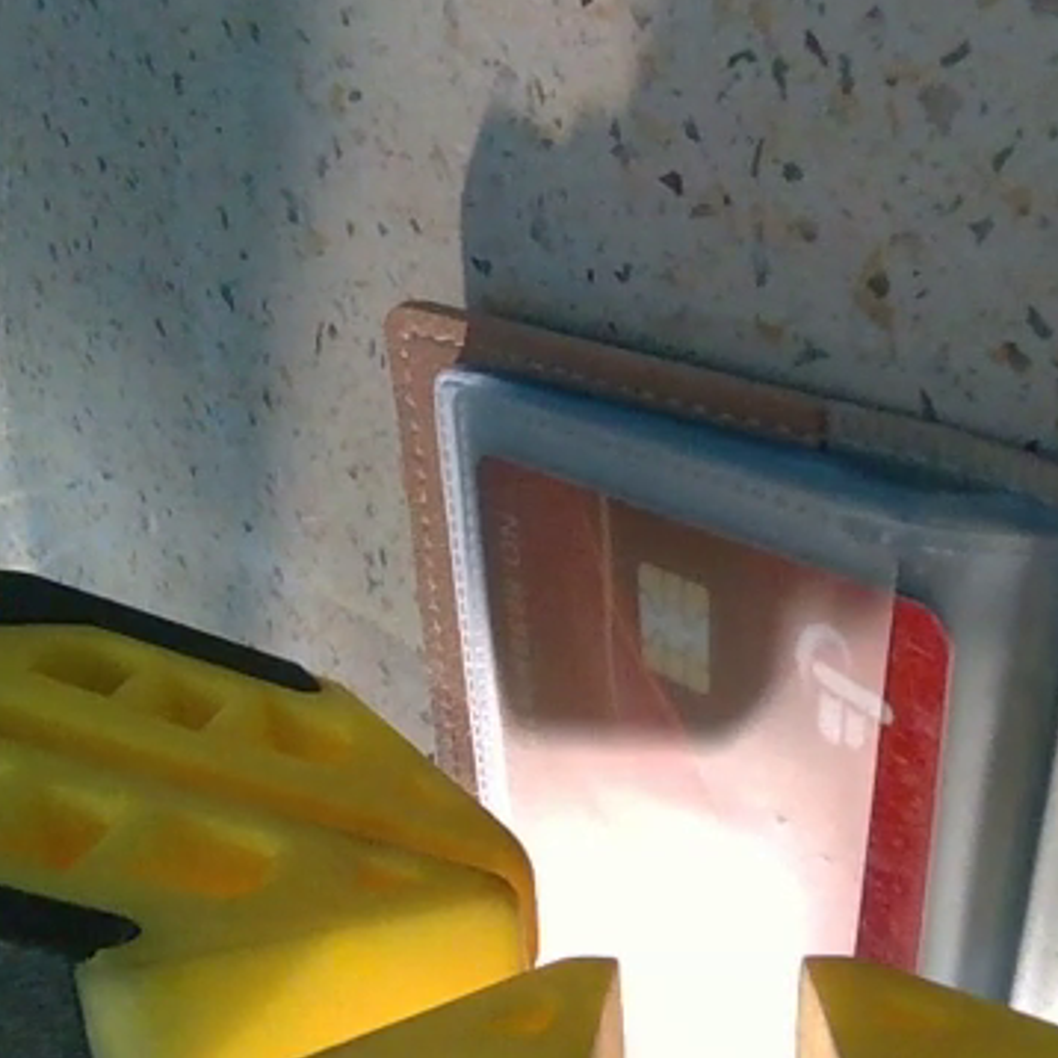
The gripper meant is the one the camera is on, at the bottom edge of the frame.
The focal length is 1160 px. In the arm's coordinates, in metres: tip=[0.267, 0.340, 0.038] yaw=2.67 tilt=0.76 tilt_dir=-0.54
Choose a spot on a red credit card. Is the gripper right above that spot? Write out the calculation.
Red credit card: at (704, 690)
Spot straight below the gripper: (825, 922)
Offset right in the image ≈ -0.013 m
Offset up in the image ≈ 0.019 m
Image right, in the arm's axes = (cos(yaw), sin(yaw)) = (cos(2.67), sin(2.67)) = (-0.891, 0.454)
Image up, in the arm's axes = (-sin(yaw), cos(yaw)) = (-0.454, -0.891)
Move = offset right × image right + offset up × image up = -0.013 × (-0.891, 0.454) + 0.019 × (-0.454, -0.891) = (0.003, -0.023) m
New position = tip + move = (0.267, 0.340) + (0.003, -0.023) = (0.270, 0.317) m
Distance to move = √(0.003² + (-0.023)²) = 0.023 m
Lined up (within 0.02 m)? 0.023 ≥ 0.02, so no
